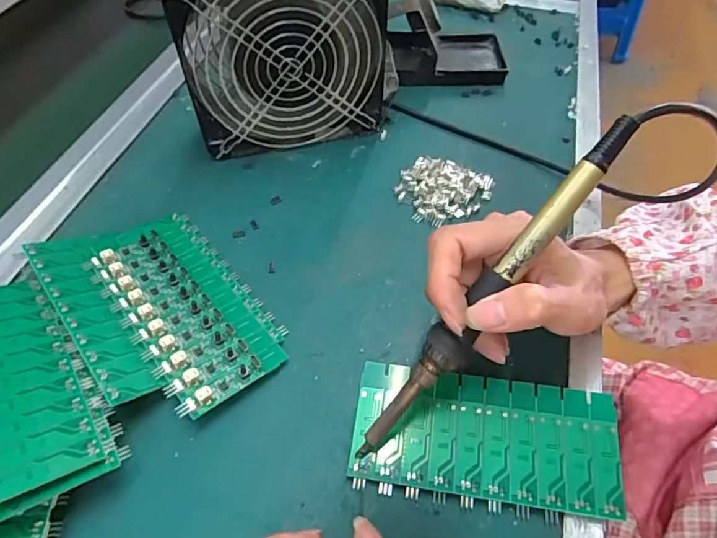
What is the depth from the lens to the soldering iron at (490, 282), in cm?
23.3
